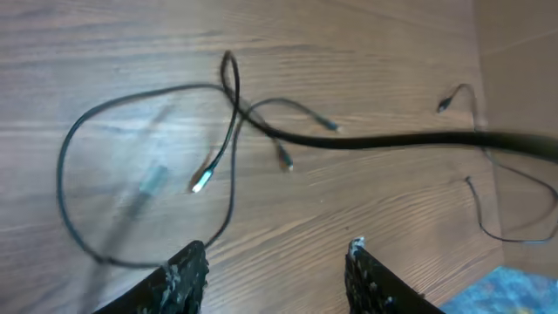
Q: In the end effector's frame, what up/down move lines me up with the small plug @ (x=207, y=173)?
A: You'd move 110 millimeters down.
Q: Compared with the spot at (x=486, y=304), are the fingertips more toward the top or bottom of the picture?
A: The fingertips are closer to the top edge than the spot at (x=486, y=304).
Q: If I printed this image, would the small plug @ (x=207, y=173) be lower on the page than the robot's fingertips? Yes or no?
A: No.
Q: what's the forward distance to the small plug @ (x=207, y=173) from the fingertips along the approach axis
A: Close to 254 millimeters.
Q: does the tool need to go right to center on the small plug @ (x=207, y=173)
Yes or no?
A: no
